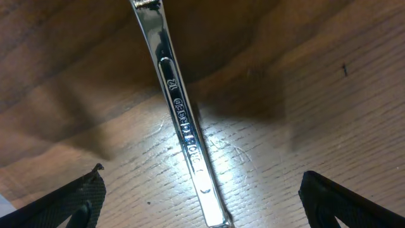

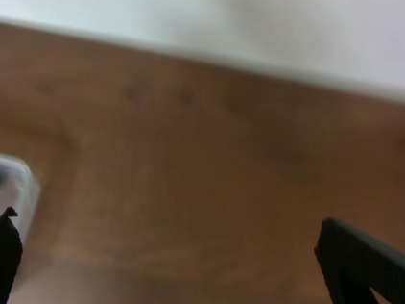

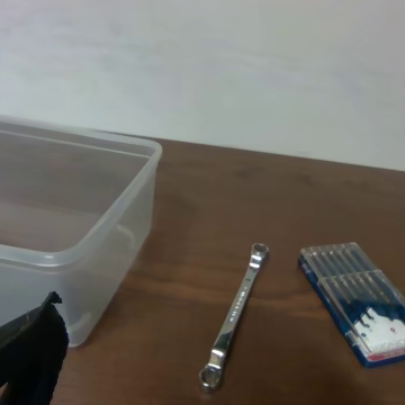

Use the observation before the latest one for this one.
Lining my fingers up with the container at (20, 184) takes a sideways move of 21.1 centimetres to the left.
